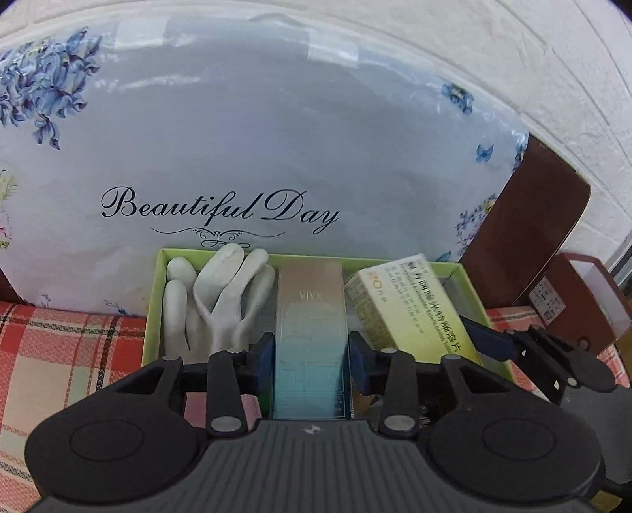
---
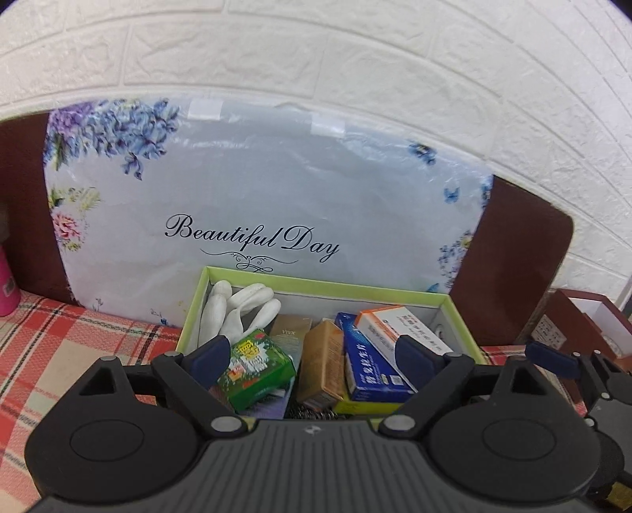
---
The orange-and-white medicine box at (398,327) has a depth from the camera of 11.1in.
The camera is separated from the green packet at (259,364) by 9.1in.
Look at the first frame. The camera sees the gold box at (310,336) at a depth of 5.3in.
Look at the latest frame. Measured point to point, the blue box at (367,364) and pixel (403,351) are 5.2in apart.
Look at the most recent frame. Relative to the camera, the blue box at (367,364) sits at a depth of 9.9in.
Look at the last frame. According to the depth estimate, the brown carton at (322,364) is 9.3in from the camera.
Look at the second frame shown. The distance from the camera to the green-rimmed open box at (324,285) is 12.0in.
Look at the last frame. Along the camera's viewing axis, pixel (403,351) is 5.0in out.
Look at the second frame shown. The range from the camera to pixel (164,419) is 2.2in.
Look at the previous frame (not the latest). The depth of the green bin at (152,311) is 6.7in.
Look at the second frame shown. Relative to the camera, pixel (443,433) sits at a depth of 2.1in.
